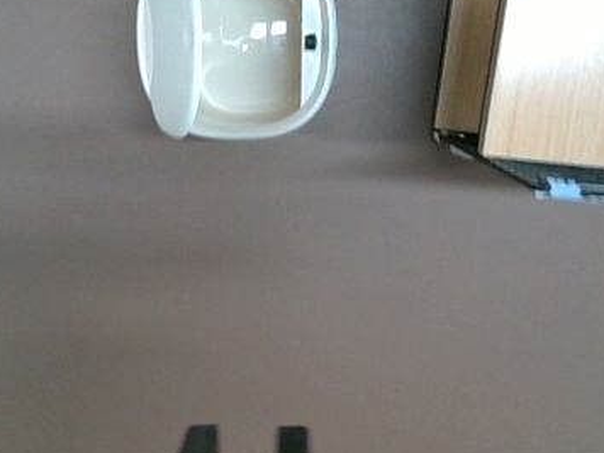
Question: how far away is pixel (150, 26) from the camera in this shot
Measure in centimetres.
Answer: 43.4 centimetres.

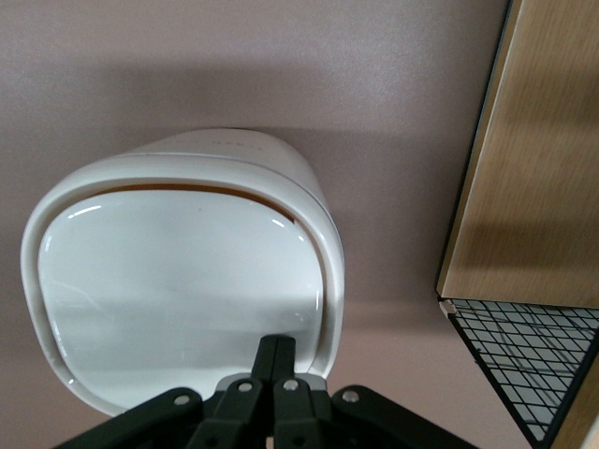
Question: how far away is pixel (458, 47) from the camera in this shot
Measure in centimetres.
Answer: 24.1 centimetres.

